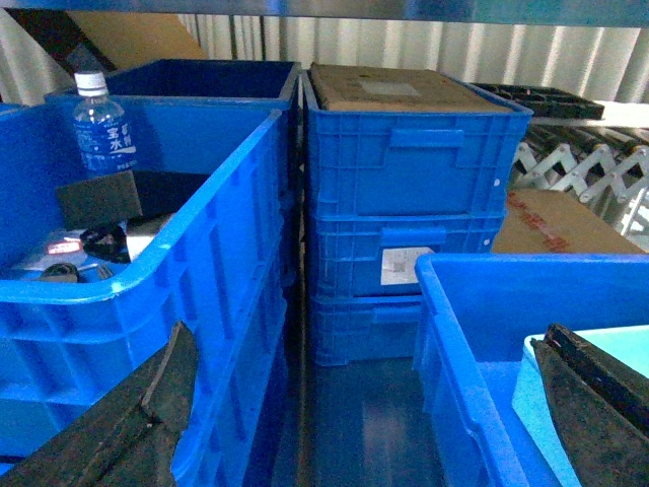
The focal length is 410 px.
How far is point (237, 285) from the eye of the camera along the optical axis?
16.19 inches

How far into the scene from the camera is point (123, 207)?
1.389ft

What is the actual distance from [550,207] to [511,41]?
0.84 meters

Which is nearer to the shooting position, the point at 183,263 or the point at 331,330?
the point at 183,263

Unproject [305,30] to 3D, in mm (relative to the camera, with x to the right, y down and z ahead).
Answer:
(-103, -812, 1495)

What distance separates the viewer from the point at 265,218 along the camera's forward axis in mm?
508

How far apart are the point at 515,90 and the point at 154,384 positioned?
5.122ft

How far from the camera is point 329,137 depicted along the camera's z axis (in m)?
0.57

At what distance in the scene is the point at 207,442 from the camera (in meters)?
0.32

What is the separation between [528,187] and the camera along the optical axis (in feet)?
3.72

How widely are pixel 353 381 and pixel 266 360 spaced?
0.25 metres

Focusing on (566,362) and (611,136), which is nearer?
(566,362)

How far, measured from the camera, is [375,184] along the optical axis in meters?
0.61

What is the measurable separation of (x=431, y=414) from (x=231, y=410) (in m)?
0.20

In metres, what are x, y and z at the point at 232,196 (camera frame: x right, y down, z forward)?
(-0.089, -0.050, 0.362)

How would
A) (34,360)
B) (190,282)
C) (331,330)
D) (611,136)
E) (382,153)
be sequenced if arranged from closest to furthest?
(34,360) < (190,282) < (382,153) < (331,330) < (611,136)

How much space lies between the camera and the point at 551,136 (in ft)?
3.77

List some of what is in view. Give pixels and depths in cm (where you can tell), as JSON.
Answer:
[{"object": "blue box", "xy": [528, 401], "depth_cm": 46.0}, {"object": "water bottle", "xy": [101, 127]}]
